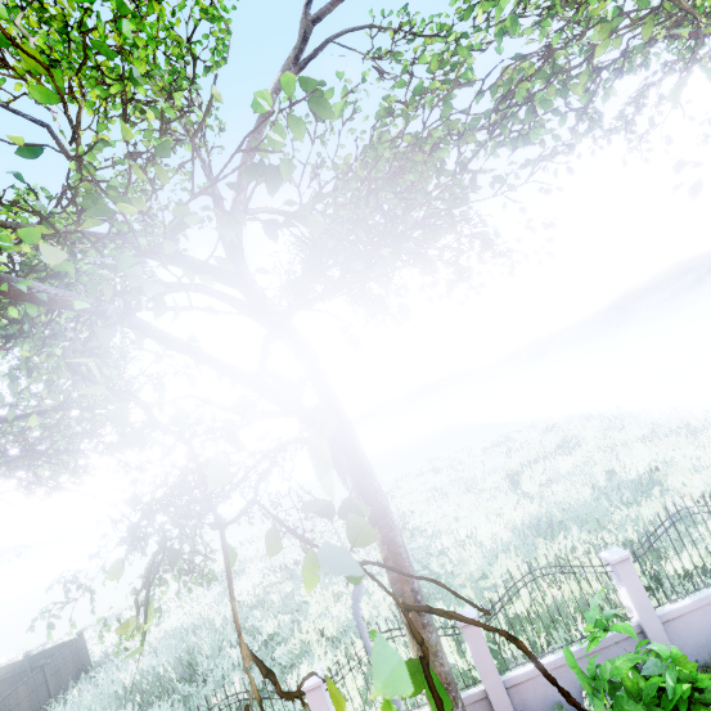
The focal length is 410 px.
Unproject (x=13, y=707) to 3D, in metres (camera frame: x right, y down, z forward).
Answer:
(-13.10, 13.47, 14.86)

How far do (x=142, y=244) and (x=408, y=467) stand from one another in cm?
4511

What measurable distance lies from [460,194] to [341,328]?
11.4ft

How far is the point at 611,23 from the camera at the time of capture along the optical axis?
3786mm

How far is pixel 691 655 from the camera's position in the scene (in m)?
8.36

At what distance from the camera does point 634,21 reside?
3804 mm

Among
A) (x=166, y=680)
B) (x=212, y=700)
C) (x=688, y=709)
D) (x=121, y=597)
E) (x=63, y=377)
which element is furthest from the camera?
(x=121, y=597)

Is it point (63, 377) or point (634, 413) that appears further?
point (634, 413)

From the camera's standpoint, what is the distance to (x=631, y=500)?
1576cm

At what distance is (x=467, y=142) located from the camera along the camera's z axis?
499cm

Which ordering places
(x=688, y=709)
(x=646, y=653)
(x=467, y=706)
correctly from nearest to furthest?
(x=688, y=709) → (x=646, y=653) → (x=467, y=706)

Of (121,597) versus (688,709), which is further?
(121,597)

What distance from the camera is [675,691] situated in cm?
635

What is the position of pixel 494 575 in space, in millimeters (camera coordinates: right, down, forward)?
(4709, 7562, 14347)

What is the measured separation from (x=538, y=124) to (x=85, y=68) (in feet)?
21.1

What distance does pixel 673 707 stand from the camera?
6.30 metres

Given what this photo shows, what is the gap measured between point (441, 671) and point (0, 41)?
9.03 m

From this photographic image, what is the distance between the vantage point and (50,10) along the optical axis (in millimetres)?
4404

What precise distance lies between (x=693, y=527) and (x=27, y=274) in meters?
16.5

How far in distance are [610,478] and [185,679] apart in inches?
790

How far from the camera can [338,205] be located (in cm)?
524

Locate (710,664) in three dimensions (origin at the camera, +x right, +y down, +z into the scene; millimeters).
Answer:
(6849, 5999, 8343)

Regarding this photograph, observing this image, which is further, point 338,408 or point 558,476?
point 558,476
